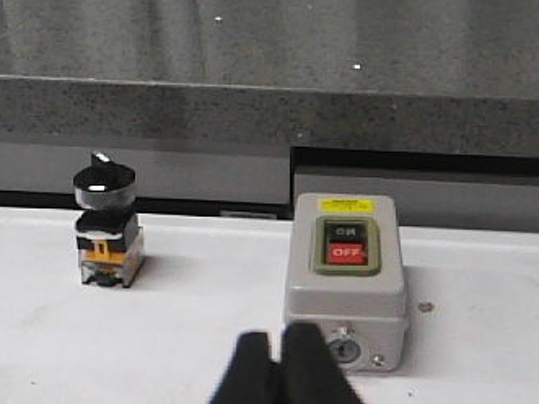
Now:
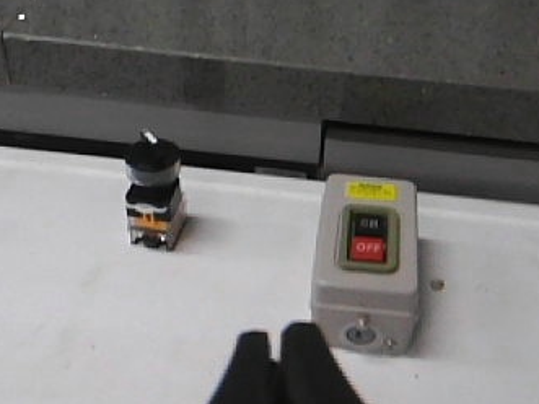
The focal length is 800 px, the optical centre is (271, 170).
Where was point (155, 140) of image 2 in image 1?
[108, 160]
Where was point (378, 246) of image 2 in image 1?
[357, 251]
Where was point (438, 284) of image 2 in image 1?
[428, 306]
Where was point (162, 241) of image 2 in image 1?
[117, 279]
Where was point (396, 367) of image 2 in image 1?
[387, 386]
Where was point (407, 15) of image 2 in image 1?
[372, 49]
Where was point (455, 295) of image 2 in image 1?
[447, 316]
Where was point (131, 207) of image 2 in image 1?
[81, 237]
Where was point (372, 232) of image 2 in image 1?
[349, 239]
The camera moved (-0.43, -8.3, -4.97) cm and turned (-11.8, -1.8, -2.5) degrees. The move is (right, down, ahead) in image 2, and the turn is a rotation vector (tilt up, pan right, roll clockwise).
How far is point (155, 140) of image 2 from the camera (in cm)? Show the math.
Same point in image 1: (108, 160)
Lens distortion: small
With the camera's turn undone = (108, 160) rotated by (11.8, 1.8, 2.5) degrees = (135, -14)
Shift in y = -14 − 140 = -154 px
Pixels from centre = -14 − 170 = -184 px
Depth = (focal length × move down − pixels from centre × move ahead) / shift = (800 × (-8.3) − (-184) × (-4.97)) / (-154) = (-6640 − 914.48) / (-154) = -7554.48 / (-154) = 49.1 cm
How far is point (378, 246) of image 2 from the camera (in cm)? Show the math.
Same point in image 1: (357, 251)
Lens distortion: small
With the camera's turn undone = (357, 251) rotated by (11.8, 1.8, 2.5) degrees = (383, 90)
Shift in y = 90 − 246 = -156 px
Pixels from centre = 90 − 170 = -80 px
Depth = (focal length × move down − pixels from centre × move ahead) / shift = (800 × (-8.3) − (-80) × (-4.97)) / (-156) = (-6640 − 397.6) / (-156) = -7037.6 / (-156) = 45.1 cm
